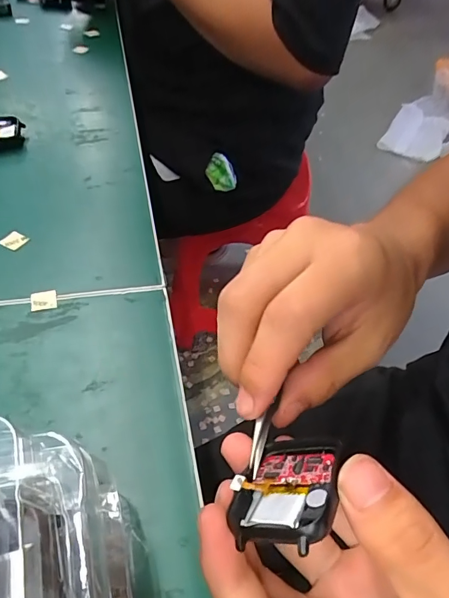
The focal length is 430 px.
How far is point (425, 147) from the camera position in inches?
74.66

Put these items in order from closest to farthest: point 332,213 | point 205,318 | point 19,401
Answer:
1. point 19,401
2. point 205,318
3. point 332,213

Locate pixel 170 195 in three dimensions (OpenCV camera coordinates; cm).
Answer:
(-8.6, -16.0, 69.9)

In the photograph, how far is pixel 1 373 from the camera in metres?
0.23

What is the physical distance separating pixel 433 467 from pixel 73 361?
0.889ft

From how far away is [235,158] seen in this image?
0.68 m

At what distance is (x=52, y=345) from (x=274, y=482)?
0.500 feet

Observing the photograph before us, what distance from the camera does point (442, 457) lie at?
32.1cm

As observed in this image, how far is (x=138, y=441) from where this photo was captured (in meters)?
0.21

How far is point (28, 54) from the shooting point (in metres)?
0.50

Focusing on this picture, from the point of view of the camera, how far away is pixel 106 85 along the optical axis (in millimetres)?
476

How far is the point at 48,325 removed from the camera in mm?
250

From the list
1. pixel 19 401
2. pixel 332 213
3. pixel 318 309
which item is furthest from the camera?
pixel 332 213

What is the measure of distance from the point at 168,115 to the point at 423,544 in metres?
0.67

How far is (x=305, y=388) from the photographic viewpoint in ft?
0.61

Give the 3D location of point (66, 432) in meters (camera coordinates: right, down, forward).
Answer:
(-0.079, 0.067, 0.207)

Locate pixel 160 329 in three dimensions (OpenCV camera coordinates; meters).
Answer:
(-0.039, 0.019, 0.256)

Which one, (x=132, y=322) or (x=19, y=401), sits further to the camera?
(x=132, y=322)

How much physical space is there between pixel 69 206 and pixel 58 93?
0.13 metres

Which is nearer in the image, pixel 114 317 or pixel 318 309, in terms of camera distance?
pixel 318 309

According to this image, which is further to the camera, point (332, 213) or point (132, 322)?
point (332, 213)

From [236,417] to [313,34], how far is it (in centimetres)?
73.8

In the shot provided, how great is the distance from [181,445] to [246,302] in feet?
0.27
